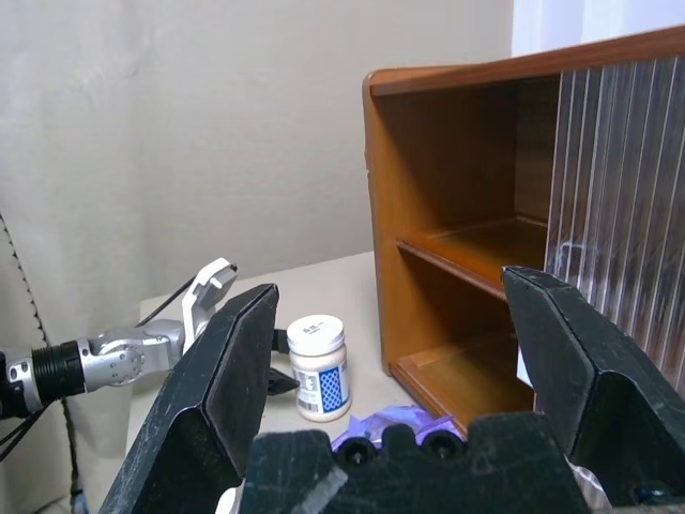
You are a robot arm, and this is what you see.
How far is the surface at (563, 86) from where the picture was taken? 16.5 cm.
In this picture, how far from the camera is the surface at (147, 380)? 38.0 cm.
Estimate the real-world distance between the surface at (563, 86) and the surface at (81, 457). 95.0 cm.
I'd like to know the distance between the surface at (147, 380) and the surface at (64, 82). 48.3 cm.
Which one is deeper in the image, the surface at (146, 45) or the surface at (609, 348)? The surface at (146, 45).
Guess how far the surface at (81, 457) is from the lens. 78.0 cm.
